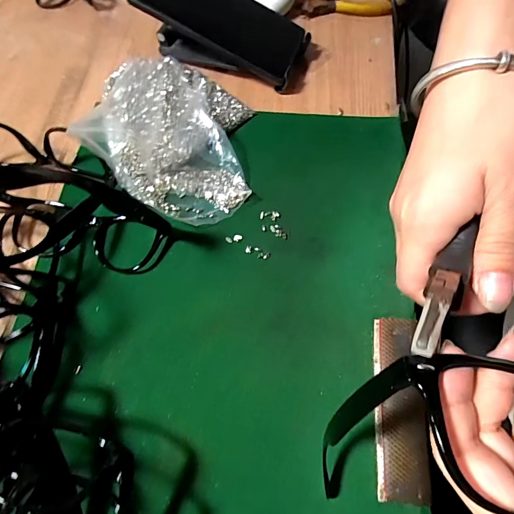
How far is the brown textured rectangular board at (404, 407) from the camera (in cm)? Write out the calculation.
Opposite edges: (399, 318), (405, 504)
True span ≈ 13.1 cm
Apparent span = √((405 − 399)² + (504 − 318)²) = 186 px
Focal length ≈ 350 px
Distance = focal length × true span ÷ apparent span = 350 × 13.1 ÷ 186 = 24.7 cm
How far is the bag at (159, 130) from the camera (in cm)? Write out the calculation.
Opposite edges: (105, 82), (249, 196)
True span ≈ 17.0 cm
Apparent span = √((249 − 105)² + (196 − 82)²) = 184 px
Distance = focal length × true span ÷ apparent span = 350 × 17.0 ÷ 184 = 32.3 cm
